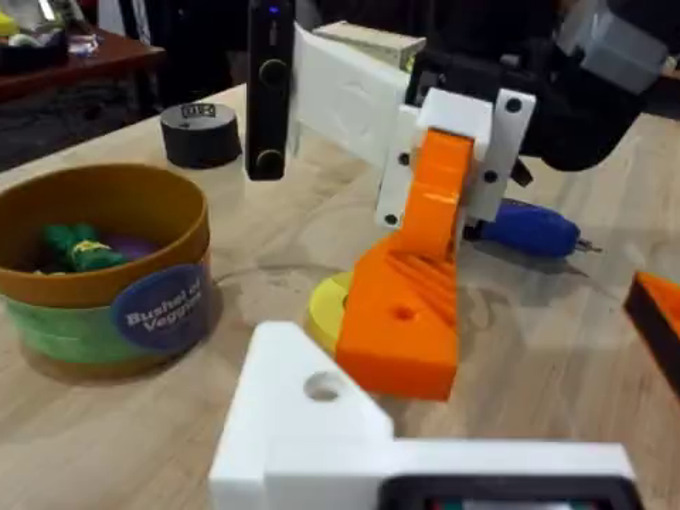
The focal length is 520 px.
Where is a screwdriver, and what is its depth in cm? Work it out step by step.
Location: (529, 225)
Edge pixels: (534, 256), (547, 208)
Apparent span = sqrt((547 - 534)^2 + (256 - 208)^2) = 50 px
True span: about 4.6 cm
Depth = focal length * true span / apparent span = 520 * 4.6 / 50 = 47.8 cm
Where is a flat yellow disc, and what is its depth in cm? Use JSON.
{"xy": [323, 303], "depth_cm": 40.0}
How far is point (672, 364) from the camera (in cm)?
17.4
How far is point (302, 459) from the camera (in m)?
0.10
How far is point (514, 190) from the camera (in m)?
0.61
